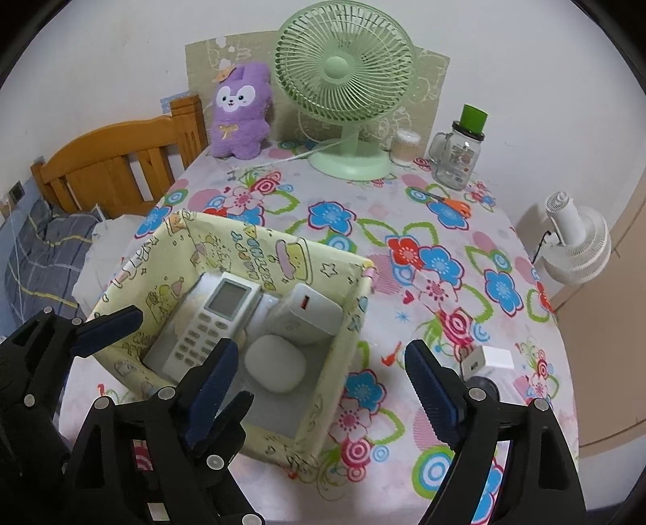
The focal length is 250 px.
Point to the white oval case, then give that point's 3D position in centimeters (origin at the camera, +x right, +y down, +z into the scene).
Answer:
(275, 363), at (-3.9, 7.4, 19.9)

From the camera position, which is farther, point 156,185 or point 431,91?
point 156,185

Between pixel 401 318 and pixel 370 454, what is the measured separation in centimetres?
15.0

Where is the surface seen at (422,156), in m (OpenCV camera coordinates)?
(0.254, -0.303, 0.537)

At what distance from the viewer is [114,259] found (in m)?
0.365

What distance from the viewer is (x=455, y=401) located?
0.067 meters

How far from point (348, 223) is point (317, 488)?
1.058ft

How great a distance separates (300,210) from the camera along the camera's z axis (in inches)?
14.30

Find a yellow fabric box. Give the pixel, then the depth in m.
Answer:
[283, 258], 0.205 m

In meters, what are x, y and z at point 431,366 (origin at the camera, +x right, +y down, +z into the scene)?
(0.044, 0.036, 0.088)

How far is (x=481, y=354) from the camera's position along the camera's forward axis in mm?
200

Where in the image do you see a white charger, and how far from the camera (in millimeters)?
(304, 313), 184 millimeters

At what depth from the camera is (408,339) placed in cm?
24.8

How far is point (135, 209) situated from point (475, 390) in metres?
0.928

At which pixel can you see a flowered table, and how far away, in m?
(403, 226), 0.360 m

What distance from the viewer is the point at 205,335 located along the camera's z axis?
0.197 metres

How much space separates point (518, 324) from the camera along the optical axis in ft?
0.859

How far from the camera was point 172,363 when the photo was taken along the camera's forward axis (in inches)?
7.01

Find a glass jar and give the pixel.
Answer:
(458, 155)

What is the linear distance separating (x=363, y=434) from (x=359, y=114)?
1.346ft

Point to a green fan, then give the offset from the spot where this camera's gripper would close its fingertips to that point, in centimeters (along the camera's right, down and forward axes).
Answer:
(345, 72), offset (3.1, -30.6, 11.7)

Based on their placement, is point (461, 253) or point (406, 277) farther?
point (461, 253)

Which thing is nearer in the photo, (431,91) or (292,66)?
(292,66)
